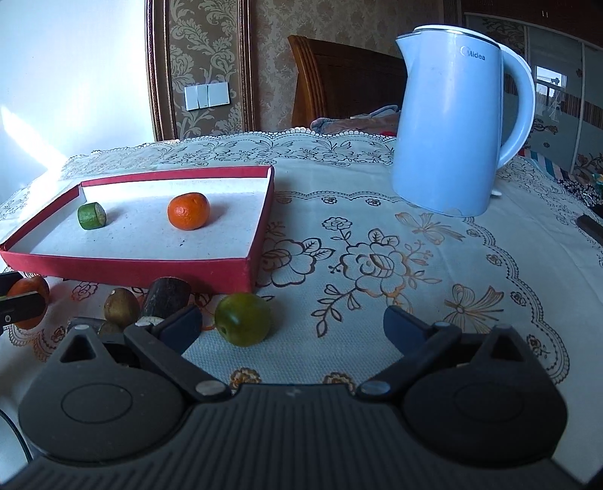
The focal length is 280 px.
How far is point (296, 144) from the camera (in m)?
0.57
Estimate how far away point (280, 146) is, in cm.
56.4
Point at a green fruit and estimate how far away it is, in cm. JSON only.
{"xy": [241, 317], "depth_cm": 15.8}
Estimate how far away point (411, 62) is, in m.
0.28
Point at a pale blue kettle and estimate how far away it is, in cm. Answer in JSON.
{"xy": [449, 153], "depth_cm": 28.9}
